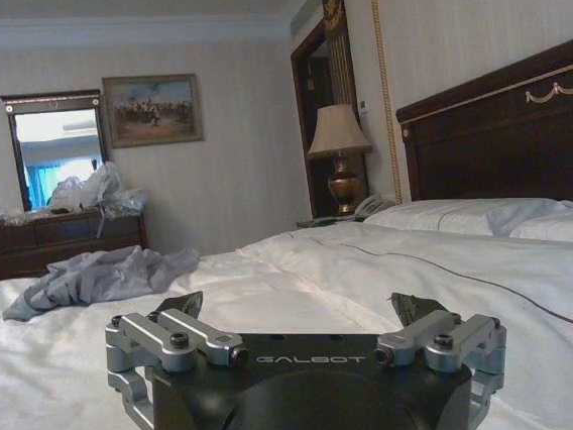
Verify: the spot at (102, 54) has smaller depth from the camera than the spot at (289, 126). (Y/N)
Y

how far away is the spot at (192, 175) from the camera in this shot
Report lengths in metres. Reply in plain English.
Roughly 3.66 m.

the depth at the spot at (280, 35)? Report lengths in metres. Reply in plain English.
Looks like 3.88 m.

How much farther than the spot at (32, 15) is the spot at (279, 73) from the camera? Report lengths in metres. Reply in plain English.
About 0.78 m.

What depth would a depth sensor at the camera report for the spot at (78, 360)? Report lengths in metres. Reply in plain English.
Looks like 0.68 m.

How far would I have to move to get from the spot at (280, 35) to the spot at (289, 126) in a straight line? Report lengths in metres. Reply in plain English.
Somewhere around 0.90 m.

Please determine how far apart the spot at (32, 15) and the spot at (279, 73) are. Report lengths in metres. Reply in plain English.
Roughly 2.16 m.

